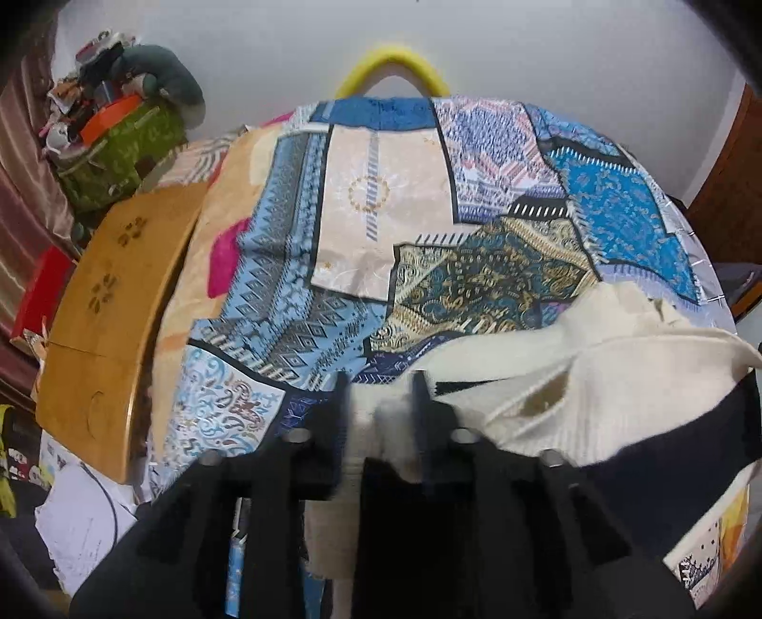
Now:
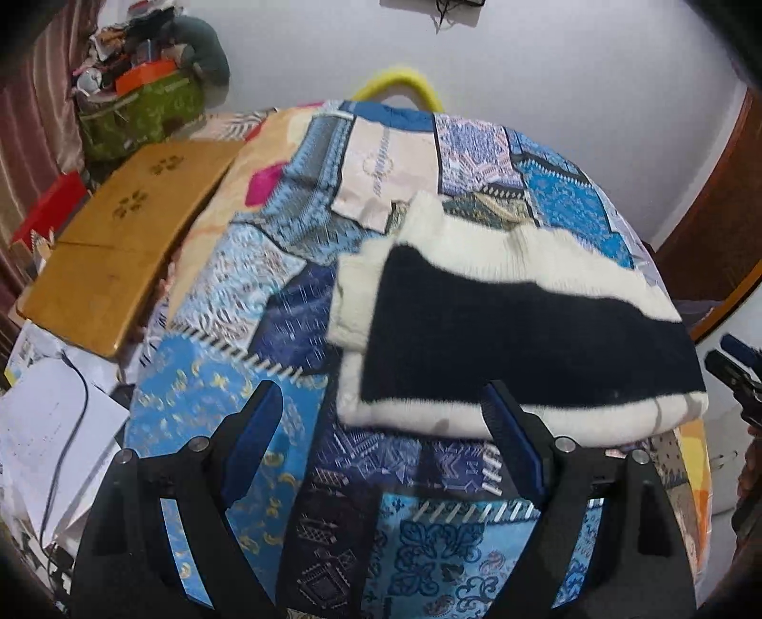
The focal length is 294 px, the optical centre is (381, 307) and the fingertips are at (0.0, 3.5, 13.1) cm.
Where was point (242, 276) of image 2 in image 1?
[207, 441]
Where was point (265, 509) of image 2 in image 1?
out of view
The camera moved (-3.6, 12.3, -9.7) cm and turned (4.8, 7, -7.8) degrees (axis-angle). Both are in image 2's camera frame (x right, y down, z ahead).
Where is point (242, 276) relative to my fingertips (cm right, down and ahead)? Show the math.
Same point in image 1: (207, 441)
Lens distortion: too large to triangulate
Estimated depth ~ 24.6 cm
Right of the camera ~ -12.7 cm
Down from the camera ~ -2.8 cm
Offset = (right, down, depth) - fingertips = (-12.7, -2.8, 24.6) - (0.0, 3.5, 13.1) = (-12.7, -6.3, 11.5) cm
Is that point where the fingertips would close? no
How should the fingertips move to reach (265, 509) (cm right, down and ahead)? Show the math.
Same point in image 1: out of view, so can't triangulate
Estimated depth ~ 14.4 cm
Right of the camera ~ -7.4 cm
Down from the camera ~ 13.0 cm
Offset = (right, down, depth) - fingertips = (-7.4, 13.0, 14.4) - (0.0, 3.5, 13.1) = (-7.4, 9.5, 1.3) cm
Is that point where the fingertips would close? no
